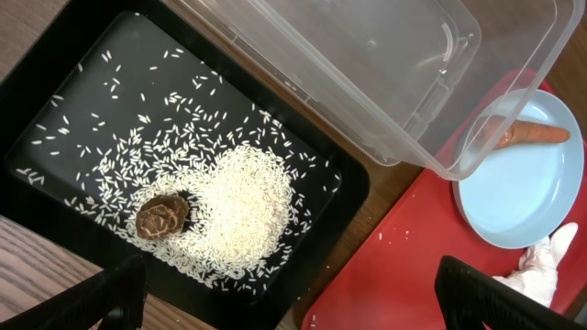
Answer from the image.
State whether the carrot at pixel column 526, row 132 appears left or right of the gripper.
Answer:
right
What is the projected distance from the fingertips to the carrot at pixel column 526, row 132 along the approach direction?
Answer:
about 9.2 inches
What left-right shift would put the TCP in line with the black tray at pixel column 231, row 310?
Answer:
left: 2.3 inches
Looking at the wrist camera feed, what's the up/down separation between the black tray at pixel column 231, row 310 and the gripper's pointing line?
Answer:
down: 6.9 inches
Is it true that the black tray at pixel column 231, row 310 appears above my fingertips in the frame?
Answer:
no
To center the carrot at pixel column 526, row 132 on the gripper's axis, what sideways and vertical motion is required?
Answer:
right: 10.0 inches, then down: 1.4 inches
